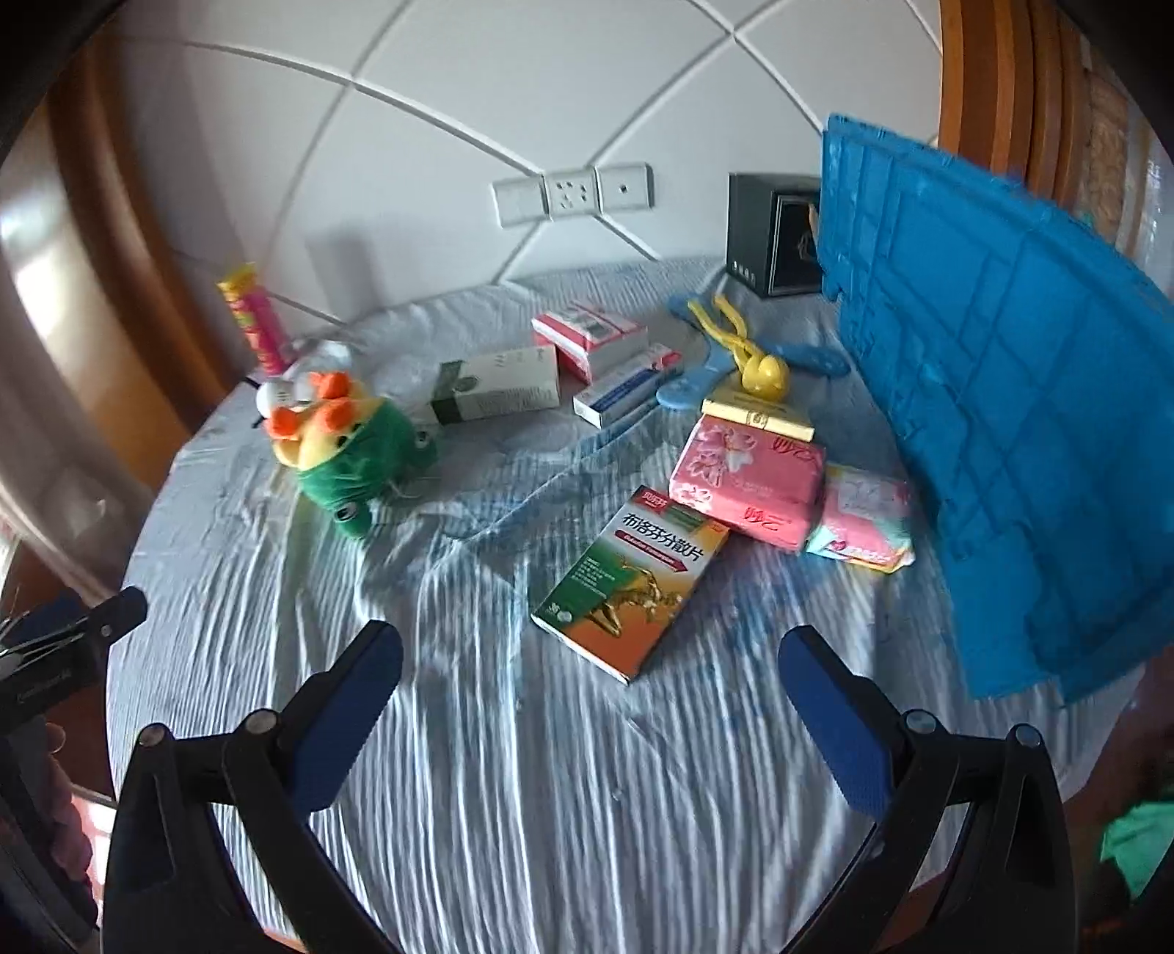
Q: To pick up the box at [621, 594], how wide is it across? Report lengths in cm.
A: About 8.3 cm.
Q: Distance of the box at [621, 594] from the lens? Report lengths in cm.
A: About 31.7 cm.
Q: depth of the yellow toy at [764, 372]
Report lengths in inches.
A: About 17.0 in.
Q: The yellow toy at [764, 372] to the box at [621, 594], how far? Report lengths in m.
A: About 0.279 m.
